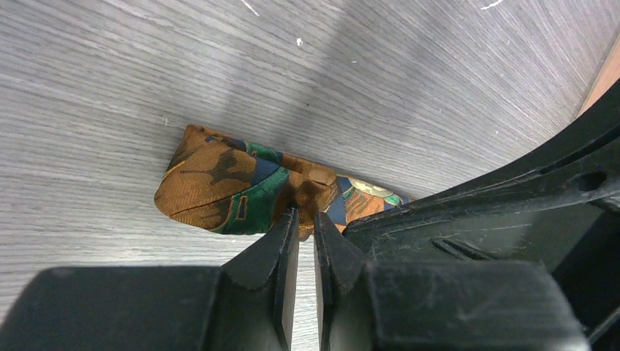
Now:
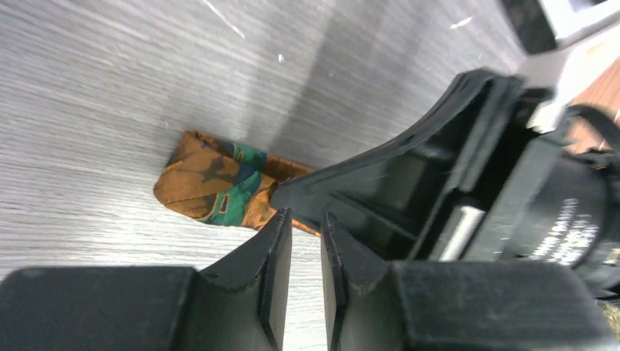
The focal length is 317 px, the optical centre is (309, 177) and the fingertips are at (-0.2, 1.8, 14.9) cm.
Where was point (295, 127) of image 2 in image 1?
[313, 122]
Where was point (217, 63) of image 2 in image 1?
[226, 46]
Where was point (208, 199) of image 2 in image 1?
[220, 205]
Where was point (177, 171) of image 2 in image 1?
[179, 173]
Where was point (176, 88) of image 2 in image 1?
[177, 77]
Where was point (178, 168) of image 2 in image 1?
[180, 170]
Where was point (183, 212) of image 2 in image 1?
[193, 223]
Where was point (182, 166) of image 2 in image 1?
[185, 166]
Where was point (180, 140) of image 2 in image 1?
[182, 138]
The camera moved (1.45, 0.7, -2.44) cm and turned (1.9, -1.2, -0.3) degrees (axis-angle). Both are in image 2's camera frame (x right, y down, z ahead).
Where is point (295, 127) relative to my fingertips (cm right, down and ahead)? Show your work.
Same point in image 1: (313, 122)
Lens distortion: small
Corrected for the turn = (313, 122) rotated by (-1.9, 1.2, 0.3) degrees = (320, 133)
Parallax in x = 320 − 295 = 25 px
Pixels from centre = 320 − 309 = 11 px
Depth = (focal length × move right − pixels from centre × move ahead) / parallax = (317 × 1.45 − 11 × (-2.44)) / 25 = (459.65 − (-26.84)) / 25 = 486.49 / 25 = 19.5 cm
Right of the camera = (x − centre x) × depth / focal length = (295 − 309) × 19.5 / 317 = -0.9 cm
Down from the camera = (y − centre y) × depth / focal length = (127 − 177) × 19.5 / 317 = -3.1 cm
From the fingertips = (right, down, depth) − fingertips = (-0.9, -3.1, 19.5) − (-0.2, 1.8, 14.9) = (-0.7, -4.9, 4.6) cm
Between the fingers? no
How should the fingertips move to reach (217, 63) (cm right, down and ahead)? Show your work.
Same point in image 1: (226, 46)
Lens distortion: small
Corrected for the turn = (226, 46) rotated by (-1.9, 1.2, 0.3) degrees = (235, 58)
Parallax in x = 235 − 217 = 18 px
Pixels from centre = 235 − 309 = -74 px
Depth = (focal length × move right − pixels from centre × move ahead) / parallax = (317 × 1.45 − (-74) × (-2.44)) / 18 = (459.65 − 180.56) / 18 = 279.09 / 18 = 15.5 cm
Right of the camera = (x − centre x) × depth / focal length = (217 − 309) × 15.5 / 317 = -4.5 cm
Down from the camera = (y − centre y) × depth / focal length = (63 − 177) × 15.5 / 317 = -5.6 cm
From the fingertips = (right, down, depth) − fingertips = (-4.5, -5.6, 15.5) − (-0.2, 1.8, 14.9) = (-4.3, -7.4, 0.6) cm
Between the fingers? no
